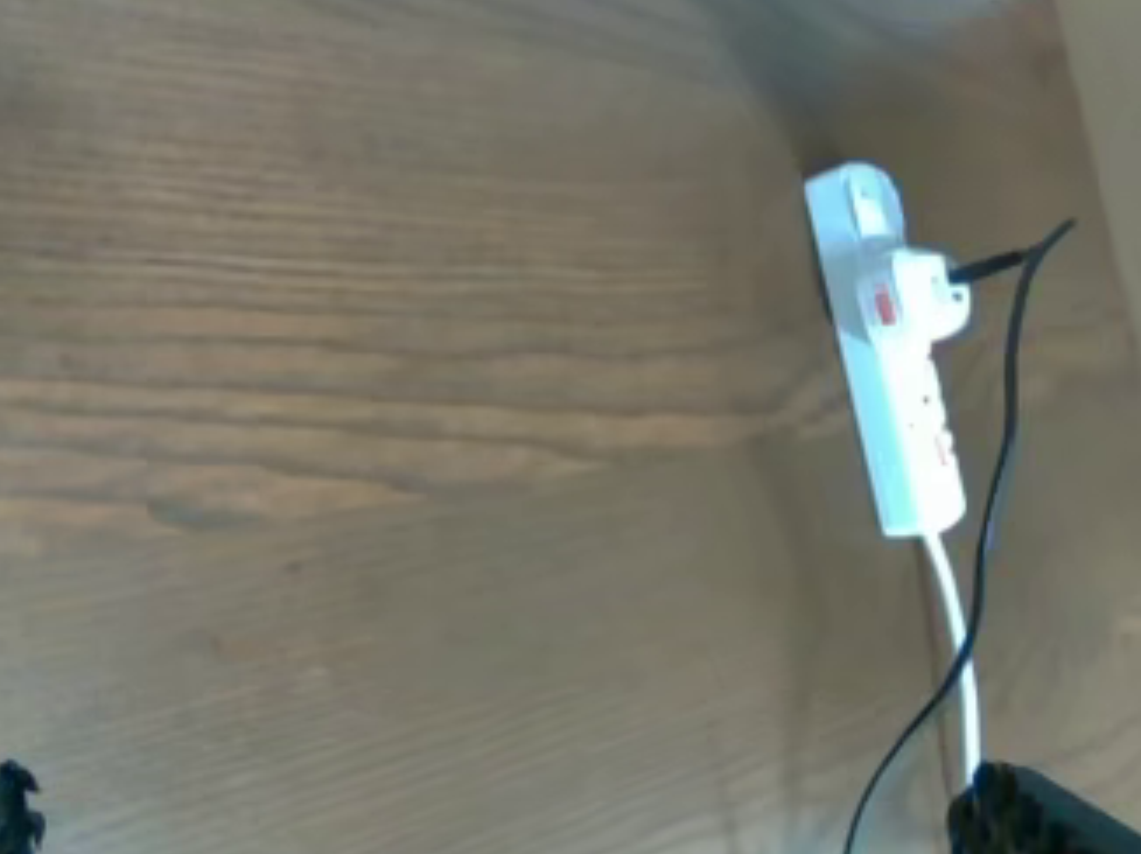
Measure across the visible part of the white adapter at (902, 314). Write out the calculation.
Real span ~ 20.2 cm
Opposite edges: (867, 167), (952, 524)
Apparent span = sqrt((952 - 867)**2 + (524 - 167)**2) = 367 px
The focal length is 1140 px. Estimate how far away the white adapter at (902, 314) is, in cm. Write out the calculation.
Depth = focal length * real span / apparent span = 1140 * 20.2 / 367 = 62.7 cm
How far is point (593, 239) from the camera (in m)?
0.52
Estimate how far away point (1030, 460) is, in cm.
75.9
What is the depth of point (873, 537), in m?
0.61
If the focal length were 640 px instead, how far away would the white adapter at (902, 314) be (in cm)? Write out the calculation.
Depth = focal length * real span / apparent span = 640 * 20.2 / 367 = 35.2 cm
